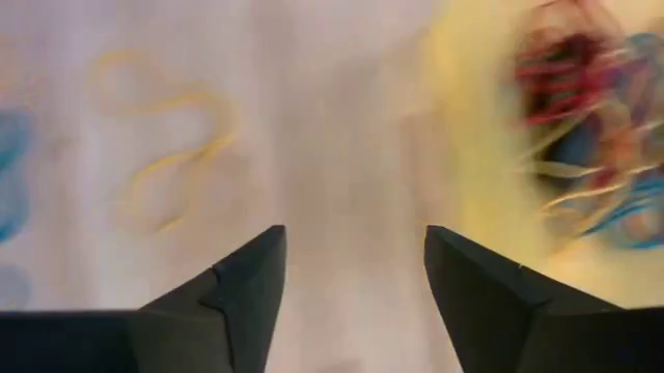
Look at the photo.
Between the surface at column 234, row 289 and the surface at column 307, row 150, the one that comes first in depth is the surface at column 234, row 289.
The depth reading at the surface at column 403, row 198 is 8.0 inches.
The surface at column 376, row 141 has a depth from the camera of 7.9 inches.
